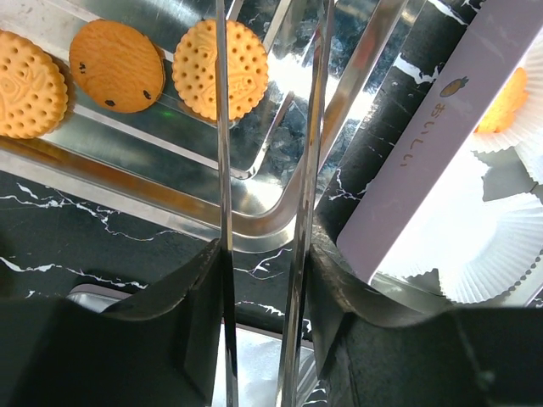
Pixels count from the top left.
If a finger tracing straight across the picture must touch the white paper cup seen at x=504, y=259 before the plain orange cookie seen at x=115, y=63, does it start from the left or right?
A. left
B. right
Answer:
B.
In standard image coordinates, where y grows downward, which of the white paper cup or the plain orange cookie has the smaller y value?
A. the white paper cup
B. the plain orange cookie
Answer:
B.
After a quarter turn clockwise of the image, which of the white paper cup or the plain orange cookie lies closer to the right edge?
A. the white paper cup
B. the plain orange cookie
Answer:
B.
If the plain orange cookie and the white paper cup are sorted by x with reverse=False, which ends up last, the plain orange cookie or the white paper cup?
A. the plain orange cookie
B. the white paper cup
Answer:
B.
